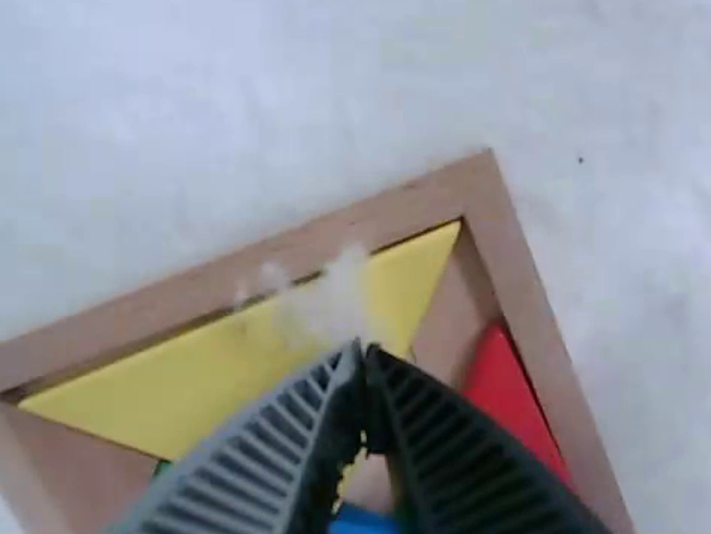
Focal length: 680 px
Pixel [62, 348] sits 0.143 metres from the camera.
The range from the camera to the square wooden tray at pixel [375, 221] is 0.130 metres.
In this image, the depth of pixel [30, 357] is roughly 0.144 metres.
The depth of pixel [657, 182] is 0.133 metres.
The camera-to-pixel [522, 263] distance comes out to 0.131 metres.
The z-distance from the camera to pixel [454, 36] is 0.127 metres.
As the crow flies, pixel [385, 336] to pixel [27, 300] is 0.075 metres.
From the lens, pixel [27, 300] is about 0.147 metres away.
